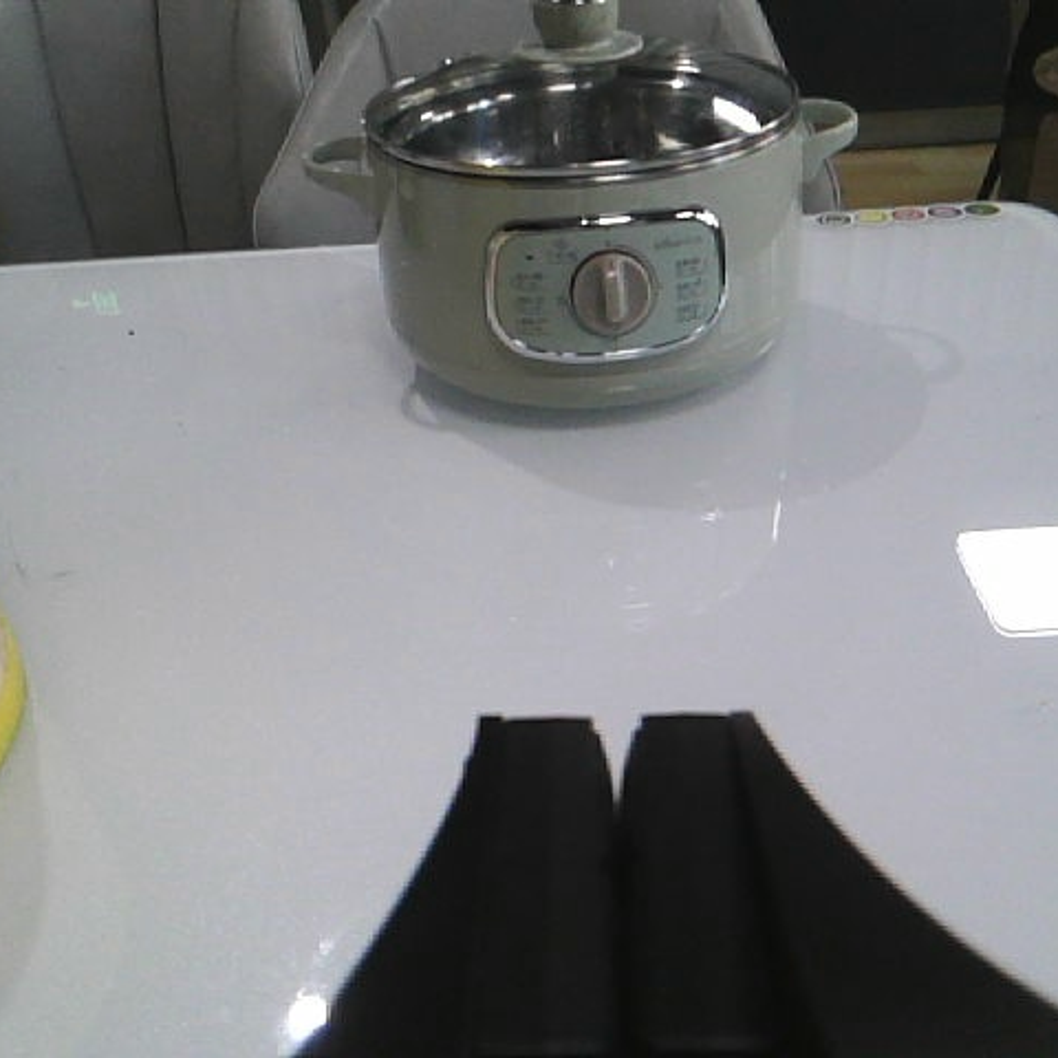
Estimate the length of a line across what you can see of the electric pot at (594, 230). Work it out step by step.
Actual span ≈ 25.0 cm
Edge pixels: (362, 125), (791, 298)
Span in the image = √((791 − 362)² + (298 − 125)²) = 463 px
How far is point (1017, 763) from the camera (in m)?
0.387
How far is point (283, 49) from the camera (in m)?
1.236
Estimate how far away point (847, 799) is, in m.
0.376
